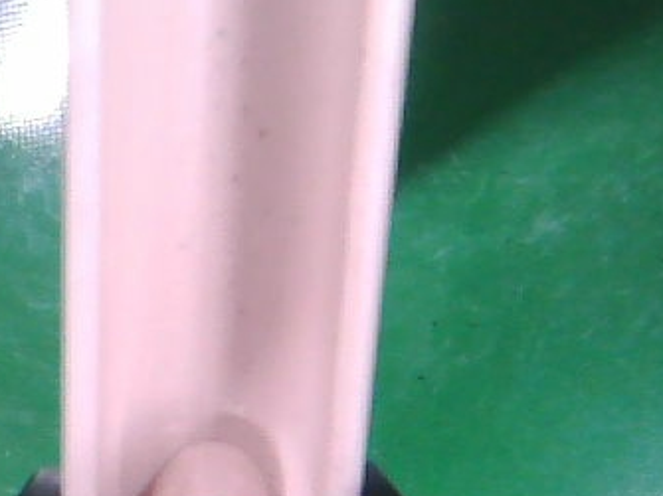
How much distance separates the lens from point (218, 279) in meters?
0.12

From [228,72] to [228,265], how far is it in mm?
22

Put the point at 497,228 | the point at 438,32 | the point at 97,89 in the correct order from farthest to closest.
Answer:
the point at 497,228 > the point at 438,32 > the point at 97,89

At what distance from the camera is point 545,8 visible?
164 millimetres

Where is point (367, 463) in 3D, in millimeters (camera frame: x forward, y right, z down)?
(114, 4, 25)

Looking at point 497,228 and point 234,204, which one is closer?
point 234,204

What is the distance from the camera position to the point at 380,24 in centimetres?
10.0

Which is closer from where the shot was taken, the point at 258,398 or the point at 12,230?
the point at 258,398

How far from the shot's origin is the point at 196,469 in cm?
11.2

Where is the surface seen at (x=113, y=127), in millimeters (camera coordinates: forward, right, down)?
(101, -23, -13)

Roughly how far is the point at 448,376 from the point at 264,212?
10.1 cm

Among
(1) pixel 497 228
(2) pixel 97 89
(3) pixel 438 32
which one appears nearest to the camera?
(2) pixel 97 89

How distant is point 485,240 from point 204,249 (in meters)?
0.09

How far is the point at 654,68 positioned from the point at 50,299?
11.9 cm

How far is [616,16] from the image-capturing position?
0.17 metres

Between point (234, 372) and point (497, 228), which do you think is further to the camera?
point (497, 228)

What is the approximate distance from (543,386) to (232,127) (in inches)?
4.57

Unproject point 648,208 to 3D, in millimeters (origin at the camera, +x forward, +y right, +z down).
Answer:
(185, 56, -7)

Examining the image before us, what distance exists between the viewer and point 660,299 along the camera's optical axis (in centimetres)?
19.5

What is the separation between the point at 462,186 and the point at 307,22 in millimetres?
78

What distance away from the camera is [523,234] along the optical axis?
0.615 feet

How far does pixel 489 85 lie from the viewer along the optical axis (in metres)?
0.17

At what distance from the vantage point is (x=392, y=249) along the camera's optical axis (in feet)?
0.62
